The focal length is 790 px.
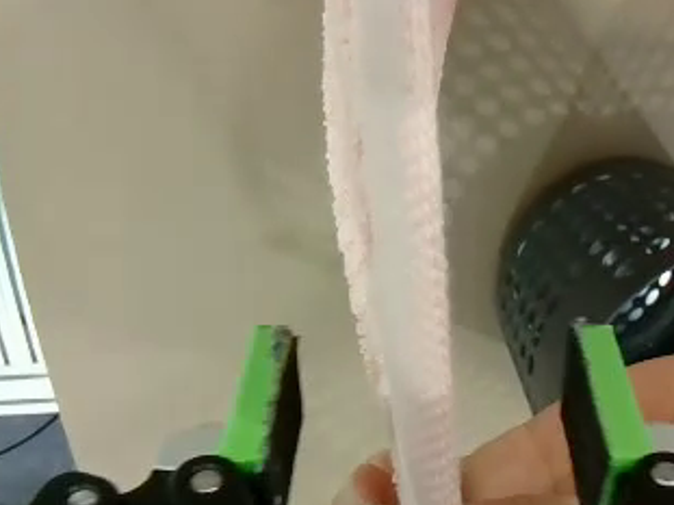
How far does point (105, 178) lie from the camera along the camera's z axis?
20.77 inches

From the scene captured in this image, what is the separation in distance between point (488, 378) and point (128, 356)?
288mm

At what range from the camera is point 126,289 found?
565 millimetres

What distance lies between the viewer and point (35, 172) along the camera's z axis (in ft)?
1.71

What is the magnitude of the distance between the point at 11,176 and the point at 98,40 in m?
0.12

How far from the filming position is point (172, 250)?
556mm

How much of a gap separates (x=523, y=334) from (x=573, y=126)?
0.16 metres

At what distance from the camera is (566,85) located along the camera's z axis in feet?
1.75

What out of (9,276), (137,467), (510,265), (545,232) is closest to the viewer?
(545,232)

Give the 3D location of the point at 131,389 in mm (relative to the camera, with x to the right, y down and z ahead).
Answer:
(-163, 109, 602)

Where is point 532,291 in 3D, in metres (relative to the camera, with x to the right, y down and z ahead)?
(0.127, 0.027, 0.505)

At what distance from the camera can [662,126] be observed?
1.825 ft

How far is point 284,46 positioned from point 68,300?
246mm

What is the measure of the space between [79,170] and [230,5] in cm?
15.5

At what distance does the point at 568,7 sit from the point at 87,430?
19.45 inches

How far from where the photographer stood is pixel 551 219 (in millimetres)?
524

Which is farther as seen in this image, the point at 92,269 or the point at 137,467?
the point at 137,467

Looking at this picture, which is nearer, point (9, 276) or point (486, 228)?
point (486, 228)

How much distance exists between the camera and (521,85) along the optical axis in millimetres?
531

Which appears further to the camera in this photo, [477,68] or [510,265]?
[510,265]

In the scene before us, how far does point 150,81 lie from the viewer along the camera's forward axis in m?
0.50

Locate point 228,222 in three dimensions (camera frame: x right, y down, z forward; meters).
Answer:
(-0.077, -0.021, 0.551)

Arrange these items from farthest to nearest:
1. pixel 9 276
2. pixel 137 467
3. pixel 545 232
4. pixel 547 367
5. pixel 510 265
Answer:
pixel 9 276 → pixel 137 467 → pixel 510 265 → pixel 545 232 → pixel 547 367
